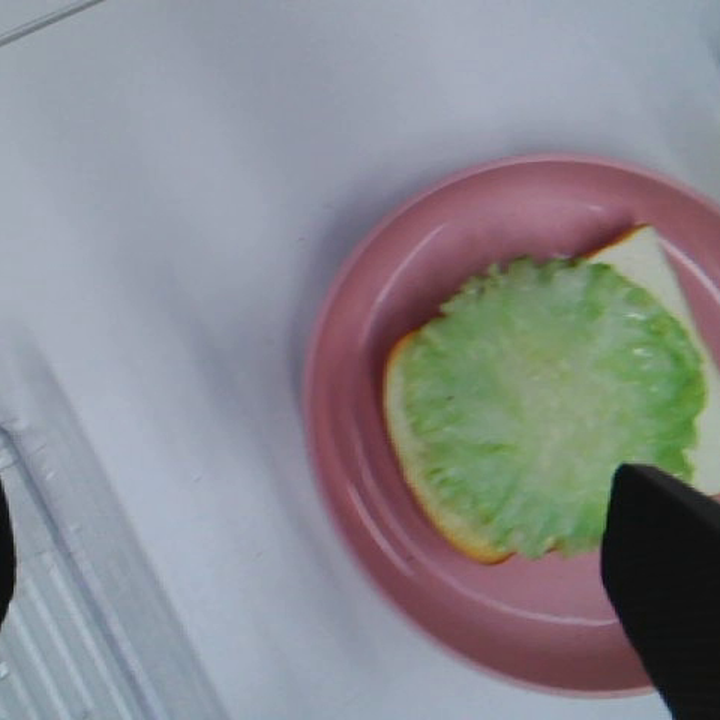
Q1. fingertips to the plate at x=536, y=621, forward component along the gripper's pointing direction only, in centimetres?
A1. 13.6 cm

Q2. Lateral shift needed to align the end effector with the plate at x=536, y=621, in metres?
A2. right by 0.094 m

